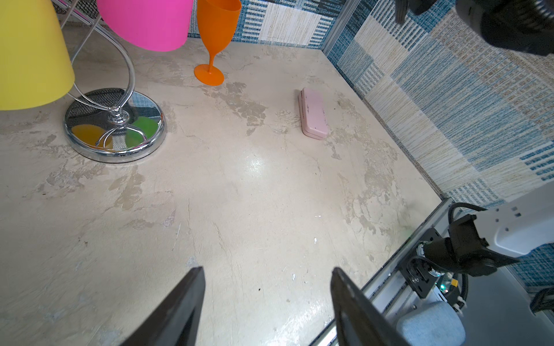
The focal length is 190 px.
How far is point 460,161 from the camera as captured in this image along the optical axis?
607 mm

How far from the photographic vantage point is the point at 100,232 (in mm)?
264

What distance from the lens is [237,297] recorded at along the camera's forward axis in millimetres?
287

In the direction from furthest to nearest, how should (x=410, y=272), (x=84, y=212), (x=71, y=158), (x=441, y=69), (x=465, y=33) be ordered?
(x=441, y=69) → (x=465, y=33) → (x=410, y=272) → (x=71, y=158) → (x=84, y=212)

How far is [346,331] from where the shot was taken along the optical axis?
0.079m

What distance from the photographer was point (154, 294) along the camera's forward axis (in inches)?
9.98

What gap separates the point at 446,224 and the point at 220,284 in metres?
0.654

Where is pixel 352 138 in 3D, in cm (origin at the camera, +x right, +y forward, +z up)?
(26.4, 60.2, 8.7)

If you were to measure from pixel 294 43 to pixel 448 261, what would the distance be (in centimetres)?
79.8

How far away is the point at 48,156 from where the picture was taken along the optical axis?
0.283 metres

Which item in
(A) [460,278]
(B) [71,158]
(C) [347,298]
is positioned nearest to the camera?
(C) [347,298]

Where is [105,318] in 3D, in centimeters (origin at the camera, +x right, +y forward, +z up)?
(-19.1, 22.7, -16.6)

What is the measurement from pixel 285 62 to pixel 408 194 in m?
0.559

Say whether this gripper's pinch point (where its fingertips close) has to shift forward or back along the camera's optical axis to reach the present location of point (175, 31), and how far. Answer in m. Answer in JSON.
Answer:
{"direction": "forward", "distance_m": 0.083}

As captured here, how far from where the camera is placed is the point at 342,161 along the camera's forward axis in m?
0.529

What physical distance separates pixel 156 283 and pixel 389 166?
64.6cm

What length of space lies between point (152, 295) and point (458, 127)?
2.797ft

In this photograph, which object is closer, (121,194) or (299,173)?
(121,194)

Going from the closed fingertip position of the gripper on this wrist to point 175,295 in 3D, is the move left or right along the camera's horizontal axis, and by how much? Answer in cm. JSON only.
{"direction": "left", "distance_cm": 3.5}

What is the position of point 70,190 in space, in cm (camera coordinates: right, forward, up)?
(-27.9, 27.4, -3.0)

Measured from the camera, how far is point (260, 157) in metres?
0.428

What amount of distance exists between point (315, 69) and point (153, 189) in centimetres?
67.4

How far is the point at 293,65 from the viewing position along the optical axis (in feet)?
2.240

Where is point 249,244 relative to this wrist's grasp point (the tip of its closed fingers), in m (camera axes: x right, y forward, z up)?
(-0.031, 0.234, -0.072)

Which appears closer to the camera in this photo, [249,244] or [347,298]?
[347,298]

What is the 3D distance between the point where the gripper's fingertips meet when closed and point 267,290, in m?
0.248

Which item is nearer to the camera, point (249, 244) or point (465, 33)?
point (249, 244)
